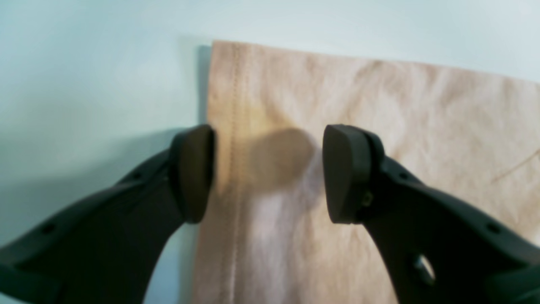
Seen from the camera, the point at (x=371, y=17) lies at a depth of thirteen centimetres.
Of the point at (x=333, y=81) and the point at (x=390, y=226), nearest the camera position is the point at (x=390, y=226).
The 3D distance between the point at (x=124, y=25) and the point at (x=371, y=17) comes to fourteen centimetres.
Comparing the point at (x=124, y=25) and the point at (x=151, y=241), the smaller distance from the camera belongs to the point at (x=151, y=241).
